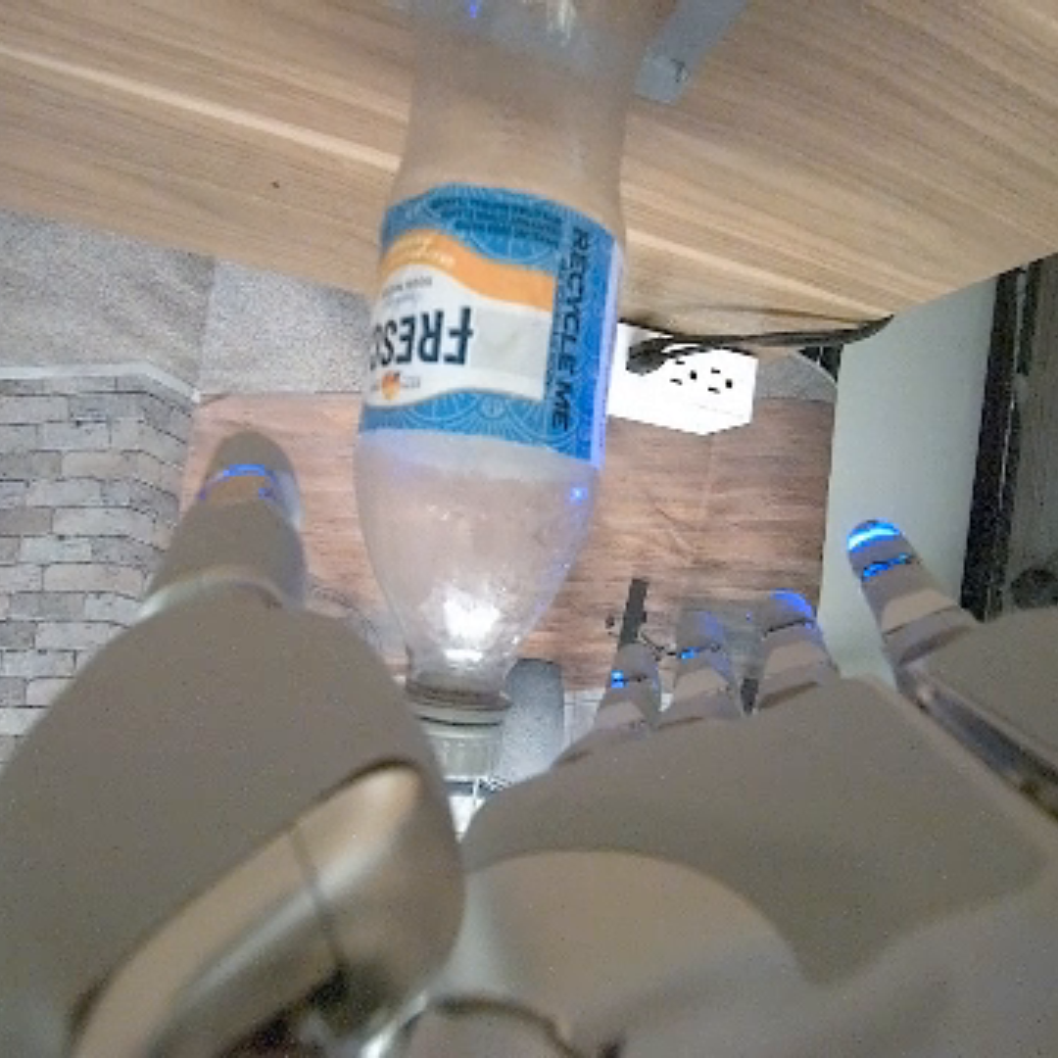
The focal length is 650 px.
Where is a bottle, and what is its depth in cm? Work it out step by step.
Location: (504, 224)
Opposite edges: (372, 360), (604, 394)
Size in pixels = √((604 - 372)² + (394 - 360)²) = 234 px
Real size ≈ 5.7 cm
Distance from the camera = focal length × real size / size in pixels = 650 × 5.7 / 234 = 15.8 cm
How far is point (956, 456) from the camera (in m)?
1.516
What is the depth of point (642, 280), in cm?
39.2
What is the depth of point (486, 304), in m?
0.147
